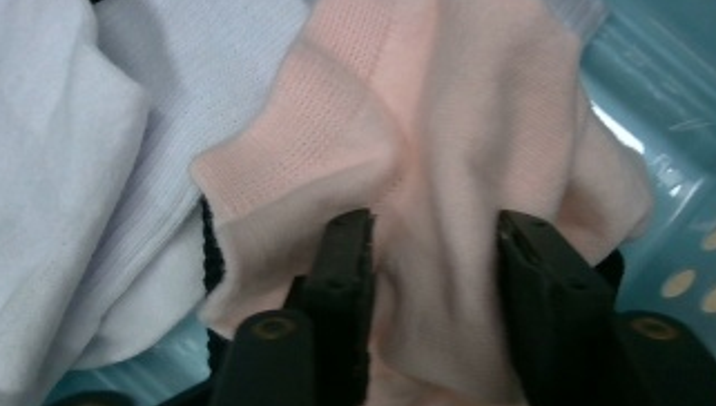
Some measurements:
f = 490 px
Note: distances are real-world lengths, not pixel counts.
need distance the point at (552, 297) to the point at (81, 88)
Reply in plain English.

10.8 cm

need distance the point at (569, 47) to the point at (351, 201)
Reply in plain English.

Around 5.4 cm.

Is it the point at (552, 297) or the point at (337, 210) that's farther from the camera? Reply in plain English.

It would be the point at (337, 210).

Estimate the real-world distance between the point at (70, 85) and the point at (607, 206). Reply in plain English.

Estimated: 12.0 cm.

Could you estimate how far the point at (70, 85) is from the camera? Reply in plain English.

About 11.5 cm.

I want to know how far the point at (569, 47) is from the camera. Reply in plain English.

Somewhere near 9.5 cm.

